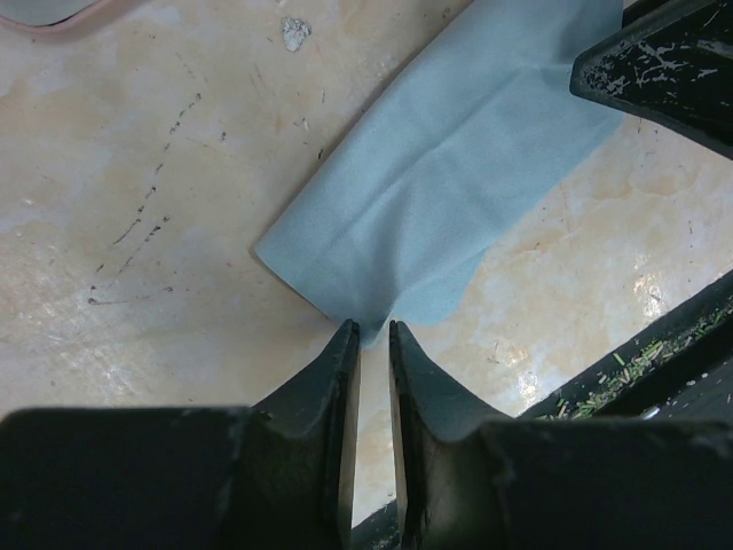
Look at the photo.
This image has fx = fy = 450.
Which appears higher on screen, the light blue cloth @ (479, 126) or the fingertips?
The light blue cloth @ (479, 126) is higher in the shot.
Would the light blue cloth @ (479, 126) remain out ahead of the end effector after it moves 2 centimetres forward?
yes
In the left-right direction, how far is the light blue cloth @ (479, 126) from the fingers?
Something like 3 centimetres right.
